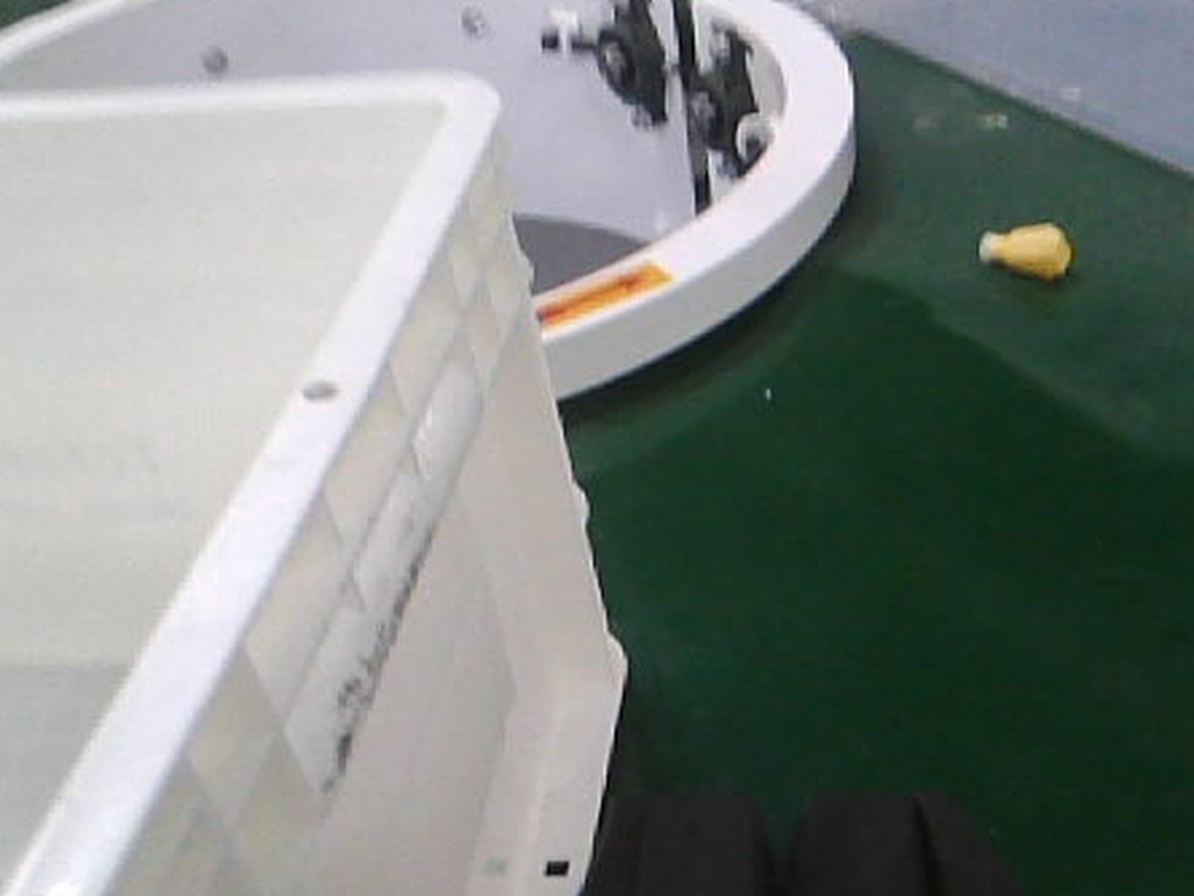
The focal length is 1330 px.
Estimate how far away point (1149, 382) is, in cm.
59.2
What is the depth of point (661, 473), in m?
0.57
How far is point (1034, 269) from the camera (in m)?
0.67
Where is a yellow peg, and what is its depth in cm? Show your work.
Pixel: (1023, 253)
Endpoints: (980, 250), (1071, 250)
Size in the image = 1071 - 980 = 91 px
Real size ≈ 4.5 cm
Distance from the camera = focal length × real size / size in the image = 1330 × 4.5 / 91 = 65.8 cm
